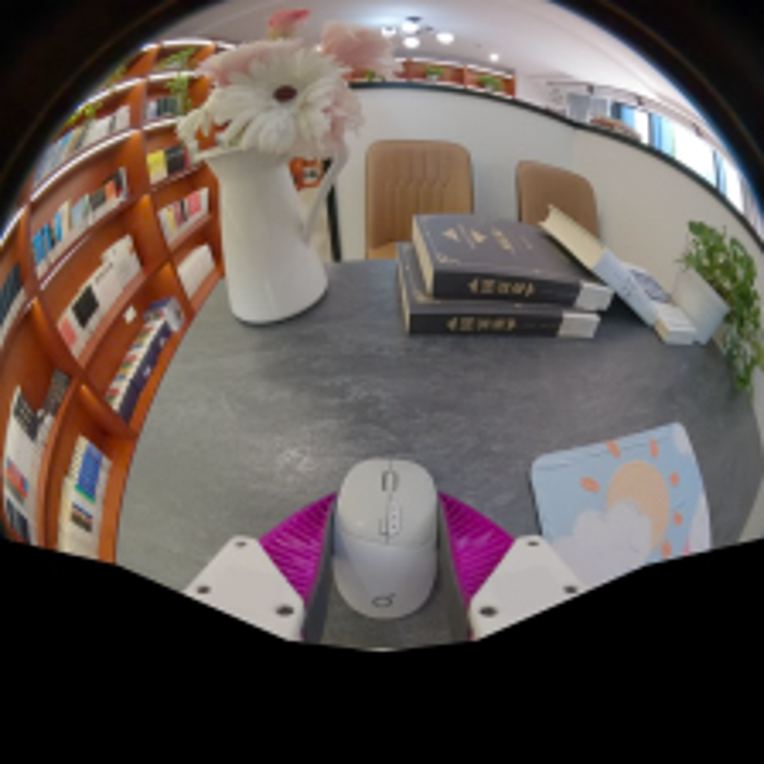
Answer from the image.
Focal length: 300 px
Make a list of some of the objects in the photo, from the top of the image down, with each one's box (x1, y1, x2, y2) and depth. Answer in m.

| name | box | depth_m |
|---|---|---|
| brown leather chair | [365, 140, 474, 259] | 0.916 |
| white pitcher vase | [201, 147, 348, 324] | 0.285 |
| brown leather chair | [515, 160, 600, 235] | 0.712 |
| thick black book | [413, 215, 614, 310] | 0.279 |
| thick black book | [396, 242, 600, 338] | 0.279 |

